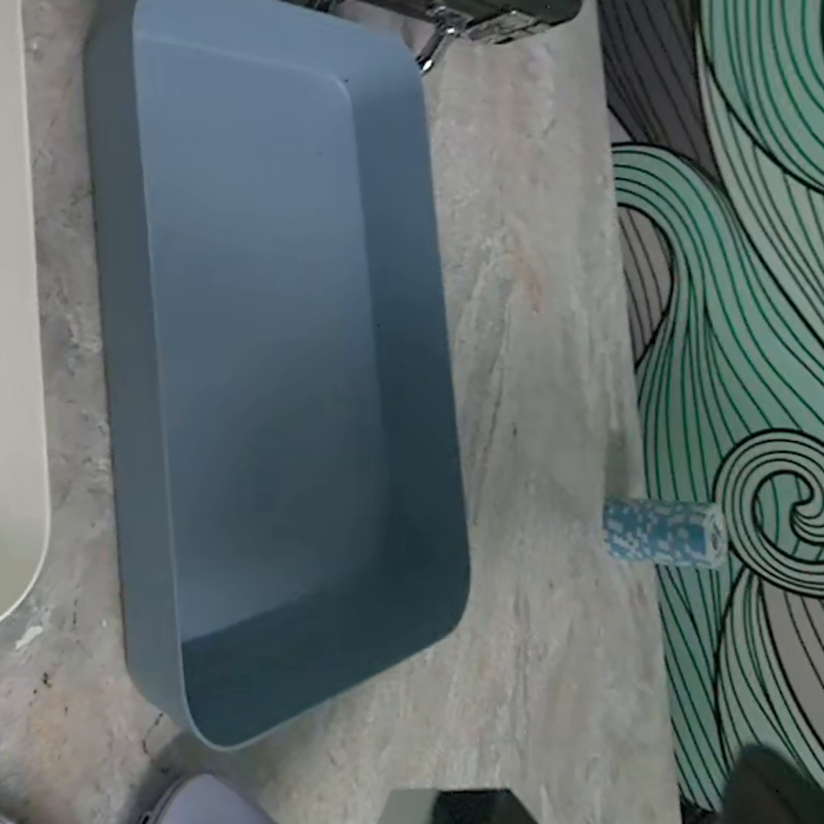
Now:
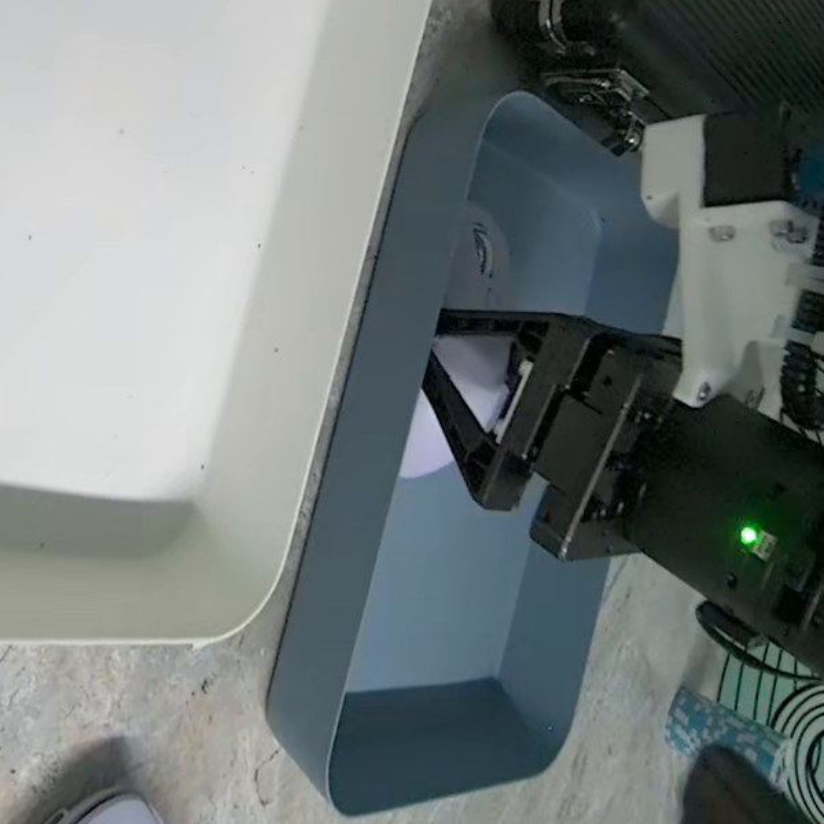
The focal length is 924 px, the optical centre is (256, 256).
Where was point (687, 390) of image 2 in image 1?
moved
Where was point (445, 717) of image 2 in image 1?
[343, 615]
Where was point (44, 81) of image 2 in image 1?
out of view
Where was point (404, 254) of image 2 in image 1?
[113, 177]
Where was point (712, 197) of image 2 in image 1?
moved
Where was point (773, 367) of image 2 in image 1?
moved
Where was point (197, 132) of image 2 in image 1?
out of view
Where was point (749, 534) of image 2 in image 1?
moved
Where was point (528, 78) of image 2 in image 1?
out of view
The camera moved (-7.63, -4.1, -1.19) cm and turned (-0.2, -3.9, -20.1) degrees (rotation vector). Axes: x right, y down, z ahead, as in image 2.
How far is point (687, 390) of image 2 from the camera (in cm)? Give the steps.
Same point in image 1: it moved, so can't triangulate
Estimated depth ~ 29.3 cm
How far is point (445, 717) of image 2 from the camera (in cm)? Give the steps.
Same point in image 1: (343, 615)
Lens distortion: small, but non-square pixels can throw off triangulation
Estimated depth ~ 43.6 cm
